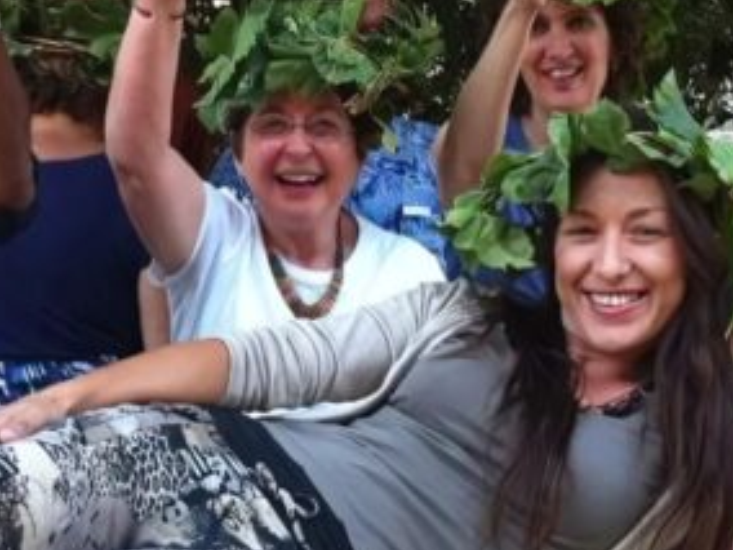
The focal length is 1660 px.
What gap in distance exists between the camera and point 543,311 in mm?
2739

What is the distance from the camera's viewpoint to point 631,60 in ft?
12.5

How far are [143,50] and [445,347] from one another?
70 cm

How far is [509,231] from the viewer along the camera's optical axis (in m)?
2.72

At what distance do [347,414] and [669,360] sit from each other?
0.53 m

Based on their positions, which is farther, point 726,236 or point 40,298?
point 40,298

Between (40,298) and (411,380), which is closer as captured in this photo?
(411,380)

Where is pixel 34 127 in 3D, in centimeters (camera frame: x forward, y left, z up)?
(346, 69, 31)

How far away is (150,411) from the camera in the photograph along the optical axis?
8.47 feet

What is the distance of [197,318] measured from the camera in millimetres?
3015

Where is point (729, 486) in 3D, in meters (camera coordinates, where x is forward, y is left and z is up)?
(2.49, -0.54, -0.32)

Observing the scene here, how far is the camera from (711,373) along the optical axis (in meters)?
2.54

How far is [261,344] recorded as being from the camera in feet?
8.97

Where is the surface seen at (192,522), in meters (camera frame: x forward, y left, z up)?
(2.47, 0.26, -0.37)

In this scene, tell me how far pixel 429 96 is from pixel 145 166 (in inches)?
123

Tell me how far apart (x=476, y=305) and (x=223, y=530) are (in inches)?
23.9

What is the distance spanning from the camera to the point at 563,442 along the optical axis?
2555 mm

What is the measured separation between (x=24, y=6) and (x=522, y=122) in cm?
112

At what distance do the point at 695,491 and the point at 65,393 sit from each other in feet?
3.23

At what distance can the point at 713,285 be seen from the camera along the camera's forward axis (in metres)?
2.64
